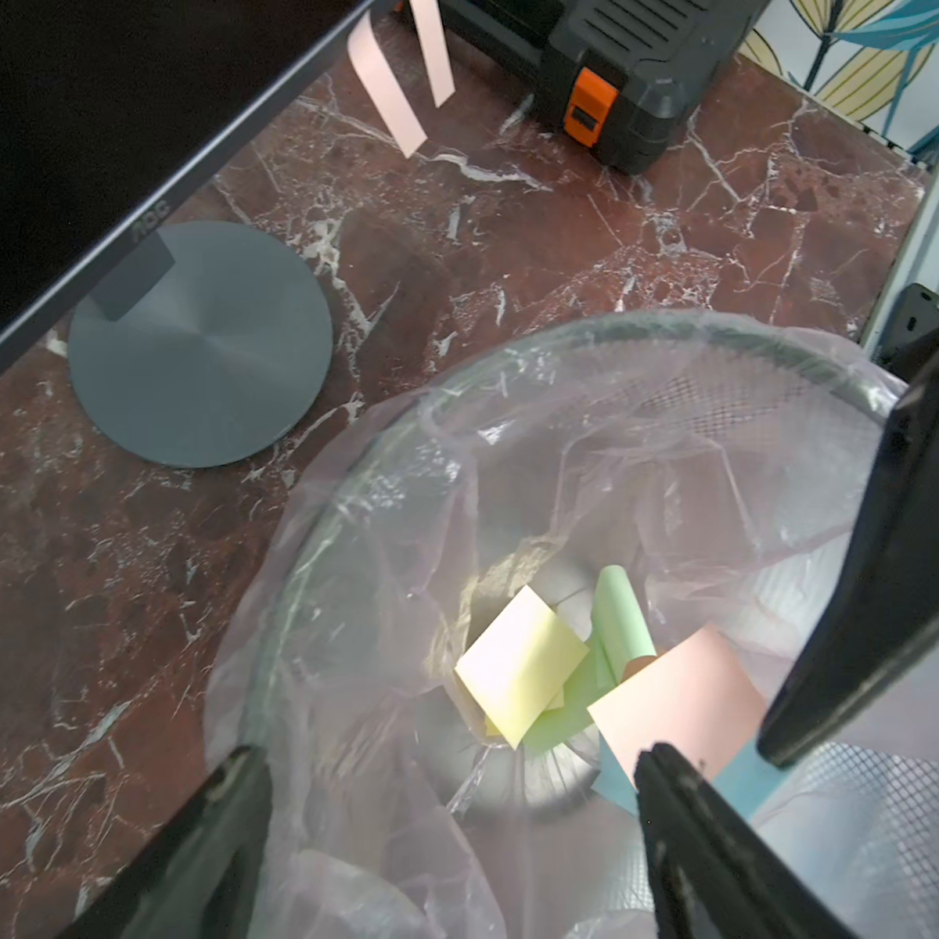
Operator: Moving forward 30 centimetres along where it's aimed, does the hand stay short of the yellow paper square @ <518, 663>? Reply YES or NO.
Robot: NO
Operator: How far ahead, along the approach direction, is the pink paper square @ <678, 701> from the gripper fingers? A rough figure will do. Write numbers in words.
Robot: Eleven centimetres
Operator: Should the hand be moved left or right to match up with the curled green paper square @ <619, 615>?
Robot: Right
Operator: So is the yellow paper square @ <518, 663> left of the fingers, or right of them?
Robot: Right
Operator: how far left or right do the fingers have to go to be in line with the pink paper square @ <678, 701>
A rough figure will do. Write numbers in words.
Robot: Eleven centimetres right
